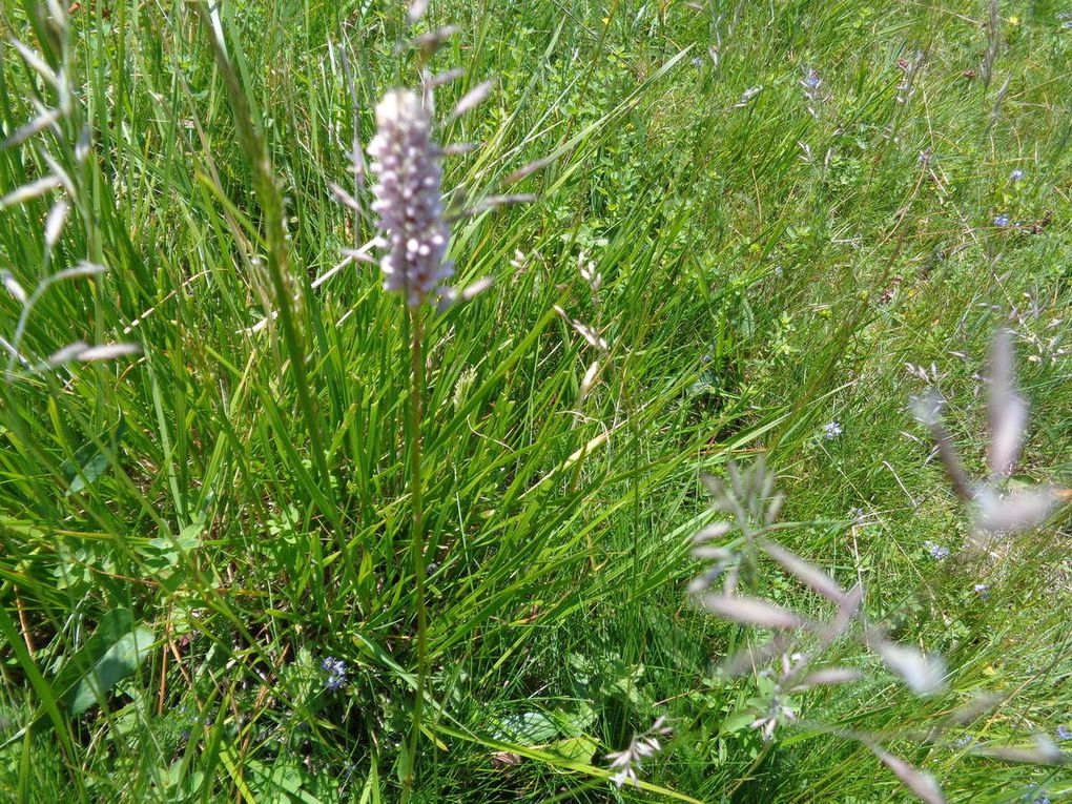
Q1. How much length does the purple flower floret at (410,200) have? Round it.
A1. 4 cm

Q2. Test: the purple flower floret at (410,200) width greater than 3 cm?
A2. No

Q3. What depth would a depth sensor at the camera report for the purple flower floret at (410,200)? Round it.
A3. 20 cm

